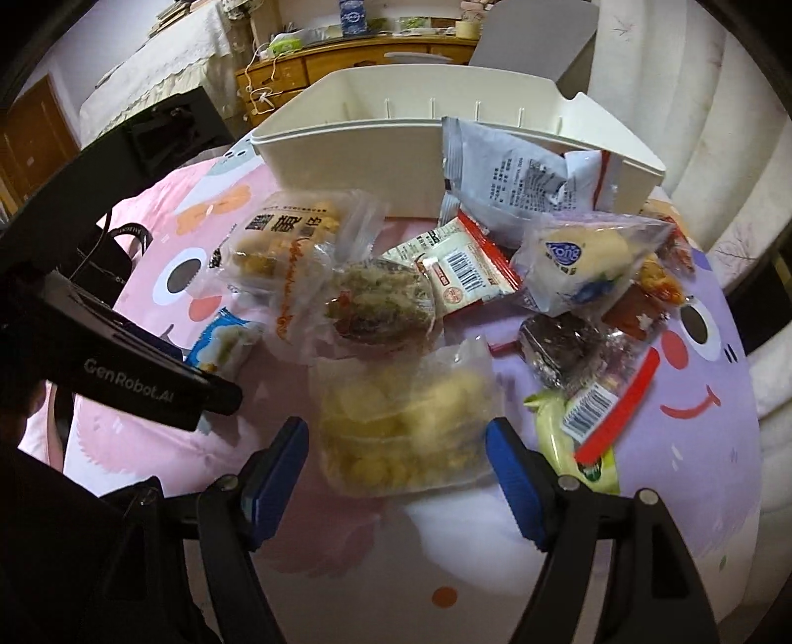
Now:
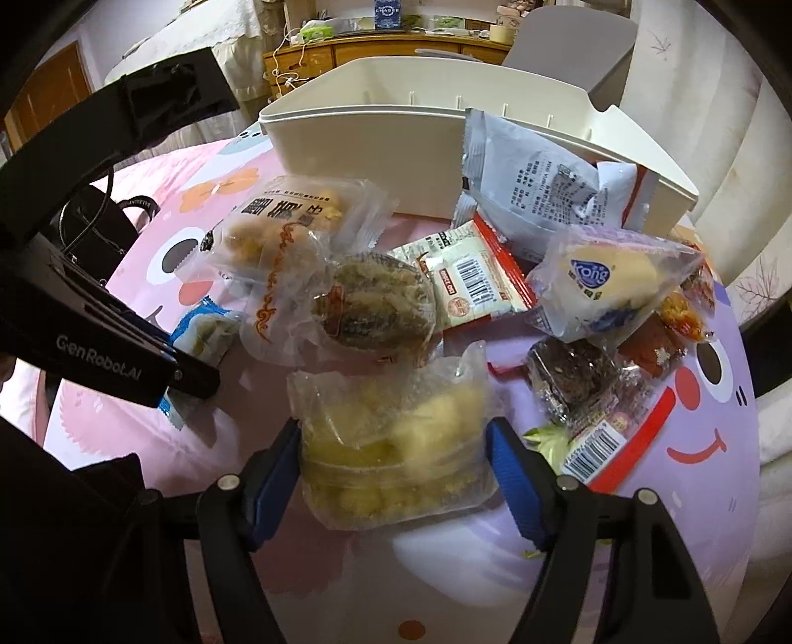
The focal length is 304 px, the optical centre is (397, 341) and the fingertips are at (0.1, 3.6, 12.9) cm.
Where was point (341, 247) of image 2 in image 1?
[343, 254]
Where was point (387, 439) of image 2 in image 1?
[397, 417]
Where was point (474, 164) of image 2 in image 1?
[454, 167]
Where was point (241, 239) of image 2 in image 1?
[248, 253]
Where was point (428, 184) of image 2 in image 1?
[414, 187]
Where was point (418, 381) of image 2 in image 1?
[422, 367]
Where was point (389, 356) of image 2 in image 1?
[396, 348]
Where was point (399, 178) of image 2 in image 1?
[388, 184]
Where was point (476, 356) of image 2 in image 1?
[474, 345]
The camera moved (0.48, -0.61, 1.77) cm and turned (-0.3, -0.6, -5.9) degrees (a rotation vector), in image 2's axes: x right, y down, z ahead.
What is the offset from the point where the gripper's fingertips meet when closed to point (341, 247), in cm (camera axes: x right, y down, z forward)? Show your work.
In image 1: (343, 254)
Lens distortion: small
With the camera's turn undone = (343, 254) rotated by (0.3, 0.6, 5.9) degrees = (355, 247)
Disparity in x = 355 - 341 = 14 px
Pixels from centre = 355 - 397 = -42 px
Depth = (focal length × move right - pixels from centre × move ahead) / disparity = (304 × 0.48 - (-42) × 1.77) / 14 = (145.92 - (-74.34)) / 14 = 220.26 / 14 = 15.7 cm
Right of the camera ≈ -3.0 cm
Down from the camera ≈ -5.1 cm
From the fingertips = (right, down, depth) - fingertips = (-3.0, -5.1, 15.7) - (0.1, 3.6, 12.9) = (-3.1, -8.7, 2.8) cm
Is that point where the fingertips would close? no
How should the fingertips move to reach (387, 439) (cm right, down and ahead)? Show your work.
In image 1: (397, 417)
Lens distortion: too large to triangulate
Depth by eye ≈ 10.8 cm
Right of the camera = (x - centre x) × depth / focal length = (387 - 397) × 10.8 / 304 = -0.4 cm
Down from the camera = (y - centre y) × depth / focal length = (439 - 341) × 10.8 / 304 = 3.5 cm
From the fingertips = (right, down, depth) - fingertips = (-0.4, 3.5, 10.8) - (0.1, 3.6, 12.9) = (-0.5, -0.1, -2.1) cm
Is that point where the fingertips would close? yes
